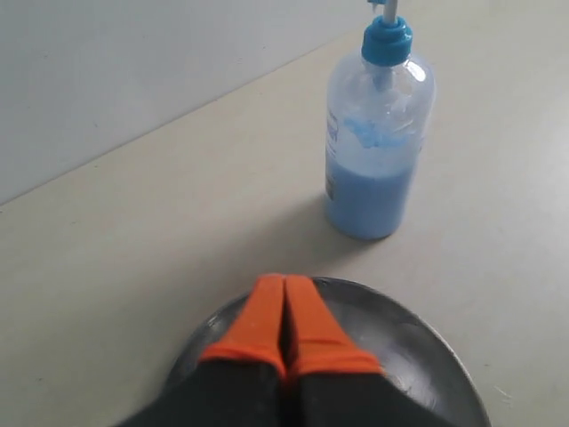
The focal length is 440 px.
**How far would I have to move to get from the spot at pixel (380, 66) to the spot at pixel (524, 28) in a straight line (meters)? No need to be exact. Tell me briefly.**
Best guess: 0.48 m.

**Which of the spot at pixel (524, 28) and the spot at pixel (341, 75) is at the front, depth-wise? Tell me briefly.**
Looks like the spot at pixel (341, 75).

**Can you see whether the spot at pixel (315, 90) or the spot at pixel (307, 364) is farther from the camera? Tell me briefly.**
Farther: the spot at pixel (315, 90)

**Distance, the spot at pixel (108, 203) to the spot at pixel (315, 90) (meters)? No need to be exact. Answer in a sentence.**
The distance is about 0.31 m.

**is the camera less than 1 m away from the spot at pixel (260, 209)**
yes

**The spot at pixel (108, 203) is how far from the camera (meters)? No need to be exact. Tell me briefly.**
0.52 m.

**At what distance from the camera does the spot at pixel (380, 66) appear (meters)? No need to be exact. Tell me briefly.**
Looks like 0.33 m.

